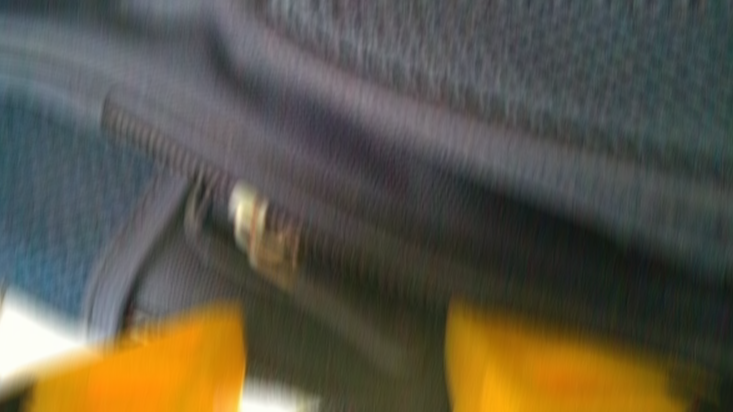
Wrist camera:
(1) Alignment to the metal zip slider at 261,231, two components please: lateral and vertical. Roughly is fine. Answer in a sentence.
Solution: You point straight at the metal zip slider at 261,231 after moving 15 mm left and 20 mm up.
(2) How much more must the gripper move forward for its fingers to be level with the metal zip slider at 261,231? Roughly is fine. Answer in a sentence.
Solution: The remaining forward travel before the fingers are even with the metal zip slider at 261,231 is 5 mm.
